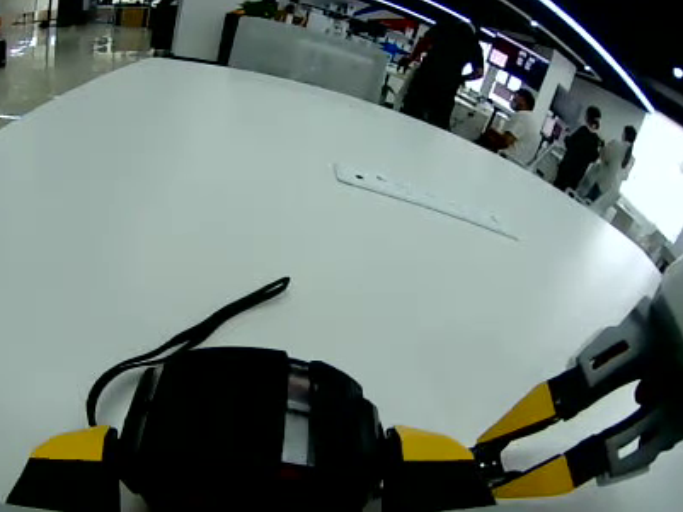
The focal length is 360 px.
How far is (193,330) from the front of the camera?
19.5 cm

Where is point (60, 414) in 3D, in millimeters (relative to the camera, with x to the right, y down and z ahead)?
(-134, 79, 125)

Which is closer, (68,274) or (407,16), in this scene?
(68,274)

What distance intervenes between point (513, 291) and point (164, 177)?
0.40 meters

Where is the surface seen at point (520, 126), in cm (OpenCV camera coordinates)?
(199.2, -136.8, 339.1)

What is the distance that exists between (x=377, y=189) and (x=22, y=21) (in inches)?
246.57

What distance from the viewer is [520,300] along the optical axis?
376 mm

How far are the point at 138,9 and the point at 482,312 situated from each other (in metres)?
6.69

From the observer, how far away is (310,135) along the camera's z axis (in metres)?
0.55

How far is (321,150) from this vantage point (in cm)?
51.0

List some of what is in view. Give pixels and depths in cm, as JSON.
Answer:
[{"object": "case", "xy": [239, 417], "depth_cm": 8.6}]

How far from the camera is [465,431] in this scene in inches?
8.34

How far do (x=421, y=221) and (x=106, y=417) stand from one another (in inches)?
15.00

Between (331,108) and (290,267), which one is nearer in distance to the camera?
(290,267)

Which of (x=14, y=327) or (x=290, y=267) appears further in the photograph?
(x=290, y=267)

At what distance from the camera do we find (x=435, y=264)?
0.36 m

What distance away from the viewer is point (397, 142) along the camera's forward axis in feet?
2.30

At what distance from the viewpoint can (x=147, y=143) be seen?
0.37 meters
